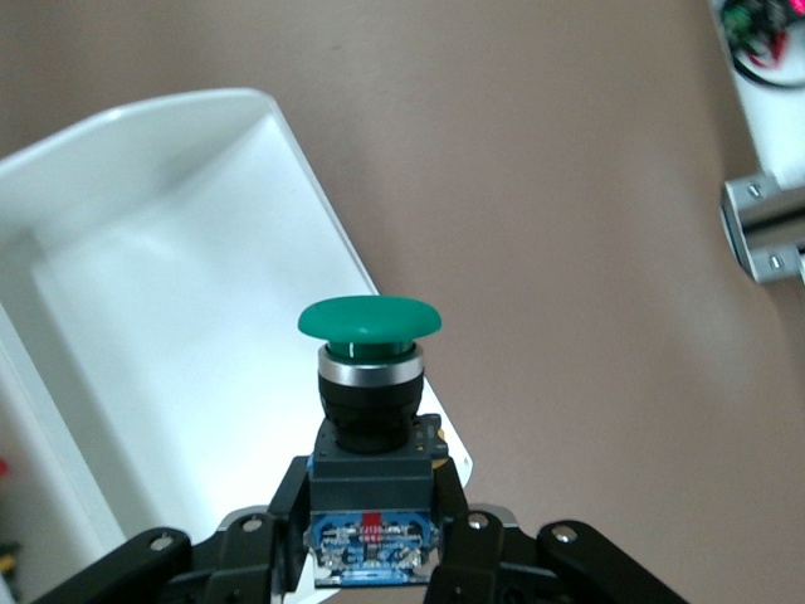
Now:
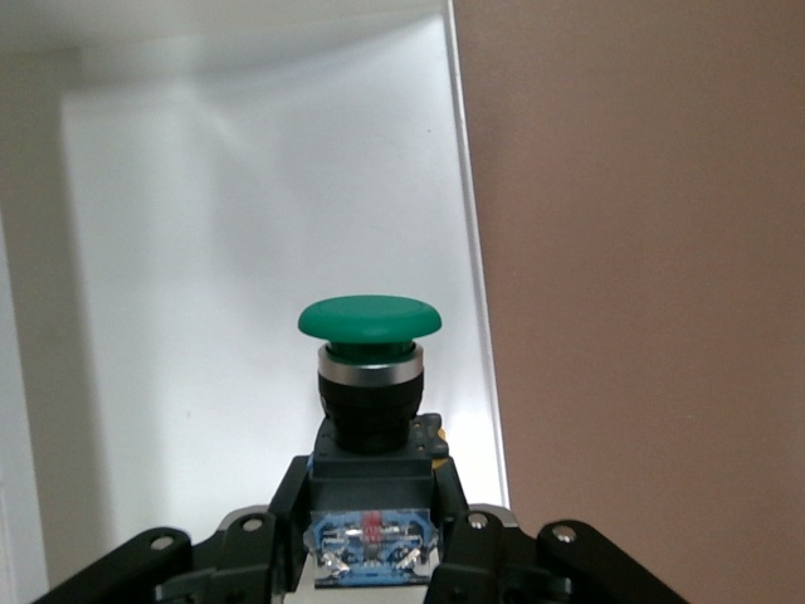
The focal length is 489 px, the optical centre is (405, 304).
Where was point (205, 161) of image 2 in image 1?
[146, 271]
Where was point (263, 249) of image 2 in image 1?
[209, 316]
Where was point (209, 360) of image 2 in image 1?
[200, 408]
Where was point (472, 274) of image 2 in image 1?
[359, 275]
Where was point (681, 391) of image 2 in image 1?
[566, 302]
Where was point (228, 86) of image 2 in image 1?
[142, 214]
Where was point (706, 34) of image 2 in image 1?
[475, 44]
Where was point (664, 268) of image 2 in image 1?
[516, 218]
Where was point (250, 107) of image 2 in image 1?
[164, 223]
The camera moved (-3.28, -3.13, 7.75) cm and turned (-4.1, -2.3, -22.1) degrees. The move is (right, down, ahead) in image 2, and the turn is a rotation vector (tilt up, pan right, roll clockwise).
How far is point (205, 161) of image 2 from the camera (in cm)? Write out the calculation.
In image 1: (146, 271)
Lens distortion: small
Corrected for the turn = (146, 271) rotated by (4.1, 2.3, 22.1) degrees = (204, 146)
Disparity in y = 146 - 161 = -15 px
Pixels from centre = 146 - 304 = -158 px
Depth = (focal length * move down - pixels from centre * move ahead) / disparity = (489 * (-3.13) - (-158) * 7.75) / (-15) = (-1530.57 - (-1224.5)) / (-15) = -306.07 / (-15) = 20.4 cm
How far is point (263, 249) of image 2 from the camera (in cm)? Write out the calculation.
In image 1: (209, 316)
Lens distortion: small
Corrected for the turn = (209, 316) rotated by (4.1, 2.3, 22.1) degrees = (246, 212)
Disparity in y = 212 - 249 = -37 px
Pixels from centre = 212 - 304 = -92 px
Depth = (focal length * move down - pixels from centre * move ahead) / disparity = (489 * (-3.13) - (-92) * 7.75) / (-37) = (-1530.57 - (-713)) / (-37) = -817.57 / (-37) = 22.1 cm
